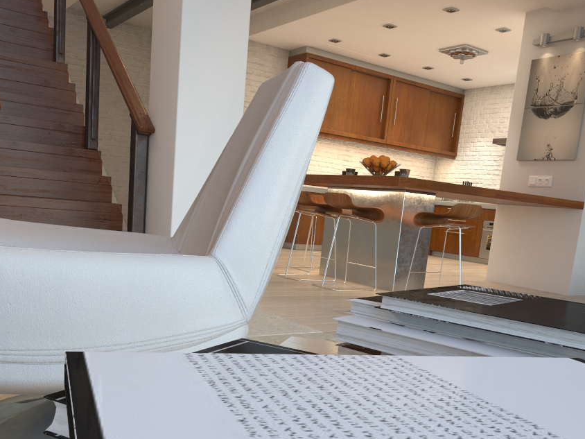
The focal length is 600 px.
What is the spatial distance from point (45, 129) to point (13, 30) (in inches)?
61.2

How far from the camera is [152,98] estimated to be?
4.01 metres

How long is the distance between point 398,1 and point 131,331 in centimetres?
624

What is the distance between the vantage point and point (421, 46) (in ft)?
27.6

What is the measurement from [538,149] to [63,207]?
469 cm

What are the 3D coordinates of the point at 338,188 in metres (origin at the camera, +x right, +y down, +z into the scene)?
(0.43, -0.28, 5.74)

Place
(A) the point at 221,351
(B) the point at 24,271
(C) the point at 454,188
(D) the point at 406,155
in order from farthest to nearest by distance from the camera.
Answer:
(D) the point at 406,155, (C) the point at 454,188, (B) the point at 24,271, (A) the point at 221,351

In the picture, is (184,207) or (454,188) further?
(454,188)

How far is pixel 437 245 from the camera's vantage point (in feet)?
33.4

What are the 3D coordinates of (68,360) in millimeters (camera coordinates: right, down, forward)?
(-97, 61, 255)

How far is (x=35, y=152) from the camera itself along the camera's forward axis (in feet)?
14.9

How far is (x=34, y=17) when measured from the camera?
6.14 m

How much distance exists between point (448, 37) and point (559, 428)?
8.20 metres

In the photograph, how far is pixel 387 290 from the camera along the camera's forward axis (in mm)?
5100

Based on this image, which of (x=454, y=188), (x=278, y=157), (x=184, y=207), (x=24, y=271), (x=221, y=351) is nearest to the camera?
(x=221, y=351)

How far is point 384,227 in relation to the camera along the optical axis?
5199 mm

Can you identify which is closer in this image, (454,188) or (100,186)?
(100,186)

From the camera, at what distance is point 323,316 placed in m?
3.61

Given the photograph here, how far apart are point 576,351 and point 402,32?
25.9 ft

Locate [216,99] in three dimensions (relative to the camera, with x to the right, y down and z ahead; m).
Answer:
(-0.46, -0.72, 3.84)

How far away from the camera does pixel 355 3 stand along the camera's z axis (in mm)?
6970

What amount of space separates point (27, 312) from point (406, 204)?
4.22 meters

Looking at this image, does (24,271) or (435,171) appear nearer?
(24,271)
